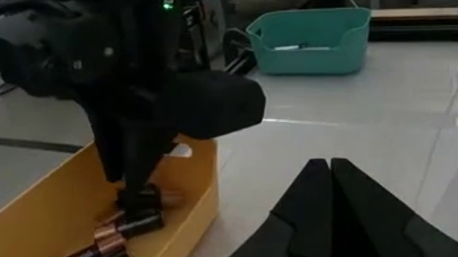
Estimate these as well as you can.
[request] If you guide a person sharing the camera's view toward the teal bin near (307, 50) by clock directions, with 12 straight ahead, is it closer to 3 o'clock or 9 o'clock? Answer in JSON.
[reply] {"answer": "3 o'clock"}
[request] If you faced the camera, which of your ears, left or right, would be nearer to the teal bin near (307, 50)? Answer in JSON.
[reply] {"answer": "left"}
